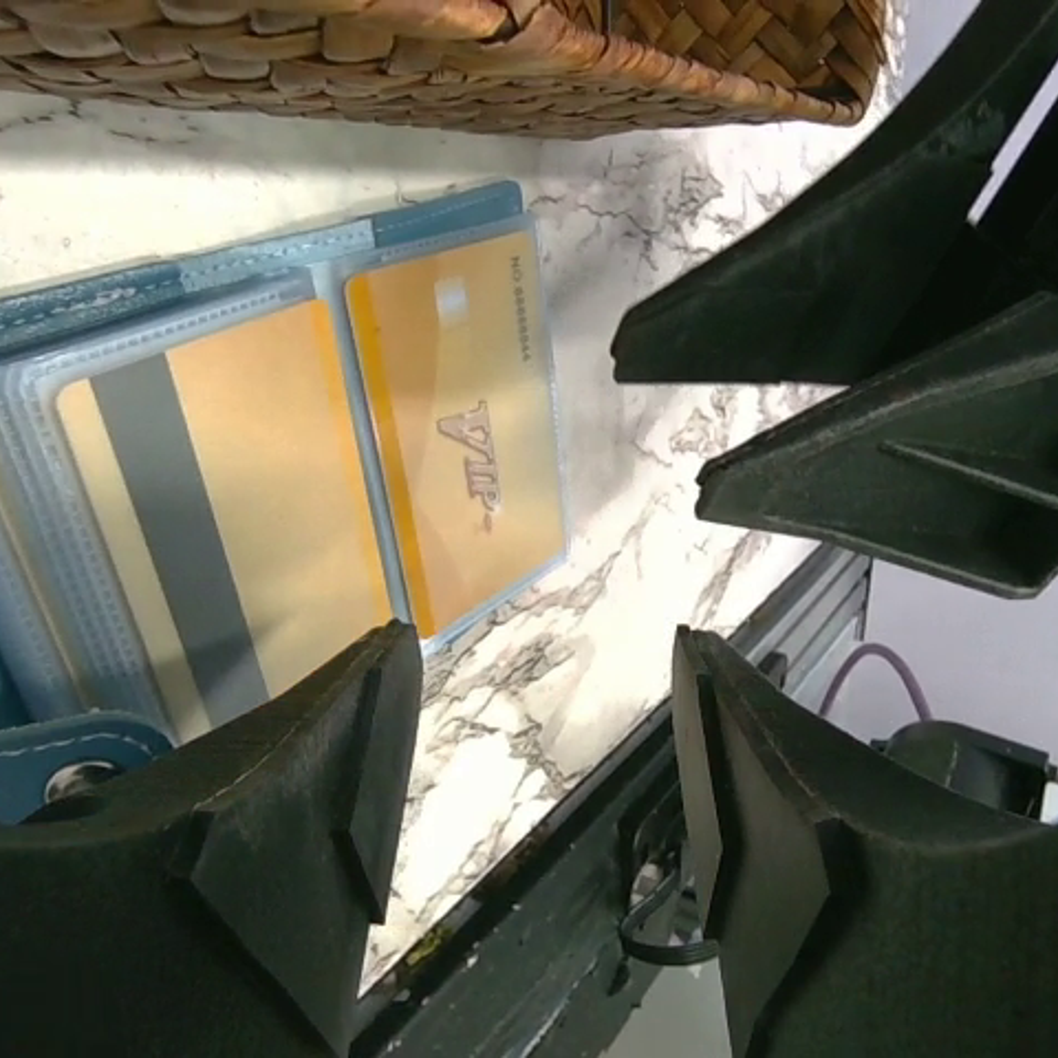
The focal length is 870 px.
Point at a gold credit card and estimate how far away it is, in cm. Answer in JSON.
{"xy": [450, 329], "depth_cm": 18.9}
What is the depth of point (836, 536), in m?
0.174
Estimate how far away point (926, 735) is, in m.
0.386
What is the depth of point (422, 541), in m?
0.196
